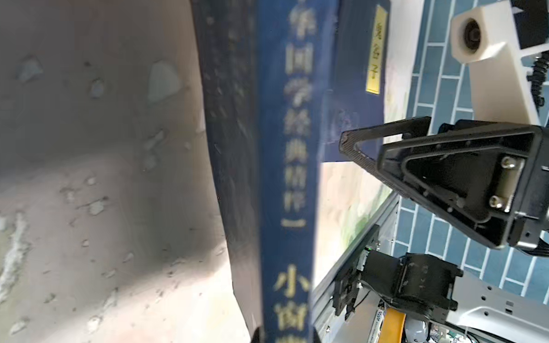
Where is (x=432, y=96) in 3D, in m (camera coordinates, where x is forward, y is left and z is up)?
(0.684, -0.362, 0.161)

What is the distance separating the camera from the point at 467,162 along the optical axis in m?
0.179

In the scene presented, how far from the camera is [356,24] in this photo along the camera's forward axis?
306 mm

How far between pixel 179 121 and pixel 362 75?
245 mm

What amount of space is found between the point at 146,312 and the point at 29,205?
0.286ft

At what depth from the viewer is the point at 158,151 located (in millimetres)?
158

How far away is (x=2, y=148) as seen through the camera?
0.351 ft

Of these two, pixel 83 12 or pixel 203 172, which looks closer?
pixel 83 12

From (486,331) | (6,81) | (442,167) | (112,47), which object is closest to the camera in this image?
(6,81)

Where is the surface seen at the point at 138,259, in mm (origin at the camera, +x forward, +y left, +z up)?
(164, 70, -42)

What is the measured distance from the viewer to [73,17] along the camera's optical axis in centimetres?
11.4

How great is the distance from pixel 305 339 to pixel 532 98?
0.228 m

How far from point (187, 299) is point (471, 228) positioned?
0.174 metres

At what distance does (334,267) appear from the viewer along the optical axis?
1.455 feet

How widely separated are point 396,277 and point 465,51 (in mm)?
383

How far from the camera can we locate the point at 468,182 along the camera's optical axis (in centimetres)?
17.6

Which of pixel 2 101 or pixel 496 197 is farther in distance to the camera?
pixel 496 197

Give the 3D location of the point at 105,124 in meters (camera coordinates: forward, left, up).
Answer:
(0.133, 0.072, 0.019)

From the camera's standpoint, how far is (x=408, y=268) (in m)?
0.485

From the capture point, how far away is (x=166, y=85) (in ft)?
0.501

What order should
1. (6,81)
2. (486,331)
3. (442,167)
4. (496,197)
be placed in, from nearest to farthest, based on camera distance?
1. (6,81)
2. (496,197)
3. (442,167)
4. (486,331)

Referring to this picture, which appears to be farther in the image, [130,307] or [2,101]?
[130,307]

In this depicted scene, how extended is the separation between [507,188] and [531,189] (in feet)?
0.045
